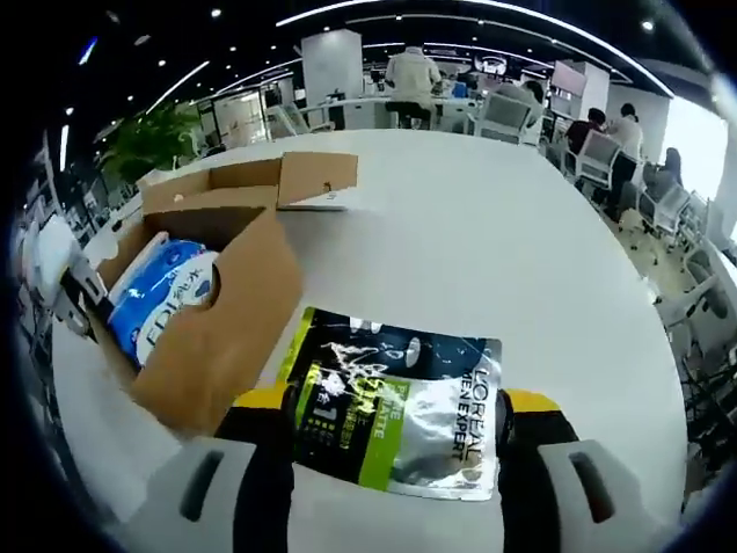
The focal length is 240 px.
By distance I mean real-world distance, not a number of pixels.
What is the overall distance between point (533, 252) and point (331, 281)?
24.5 centimetres

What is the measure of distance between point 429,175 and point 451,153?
201 mm

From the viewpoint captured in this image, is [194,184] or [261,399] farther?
[194,184]

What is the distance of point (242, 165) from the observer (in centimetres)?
33.2

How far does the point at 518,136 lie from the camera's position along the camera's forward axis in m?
1.602

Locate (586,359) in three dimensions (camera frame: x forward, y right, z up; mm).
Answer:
(146, 198, -76)

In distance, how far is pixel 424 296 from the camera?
0.726 ft

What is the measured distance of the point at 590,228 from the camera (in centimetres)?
29.7

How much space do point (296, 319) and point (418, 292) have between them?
0.115 meters

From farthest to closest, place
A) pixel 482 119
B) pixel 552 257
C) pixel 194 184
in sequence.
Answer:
1. pixel 482 119
2. pixel 194 184
3. pixel 552 257

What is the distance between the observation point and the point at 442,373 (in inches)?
6.41

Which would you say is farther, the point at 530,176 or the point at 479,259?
the point at 530,176

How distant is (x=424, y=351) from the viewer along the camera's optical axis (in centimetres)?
17.8

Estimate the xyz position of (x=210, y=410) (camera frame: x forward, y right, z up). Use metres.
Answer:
(0.121, -0.108, -0.089)

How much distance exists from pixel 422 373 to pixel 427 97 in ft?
7.830

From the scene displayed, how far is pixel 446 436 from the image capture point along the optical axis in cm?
12.8

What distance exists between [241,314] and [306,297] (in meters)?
0.086

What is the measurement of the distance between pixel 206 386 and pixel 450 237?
0.288 m

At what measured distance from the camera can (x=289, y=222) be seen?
0.342 meters

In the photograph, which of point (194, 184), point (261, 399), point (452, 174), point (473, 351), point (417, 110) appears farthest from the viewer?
point (417, 110)

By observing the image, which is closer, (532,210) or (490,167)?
(532,210)

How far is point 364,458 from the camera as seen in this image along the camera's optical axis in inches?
4.84

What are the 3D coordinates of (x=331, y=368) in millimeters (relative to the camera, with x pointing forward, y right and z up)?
(174, -28, -69)
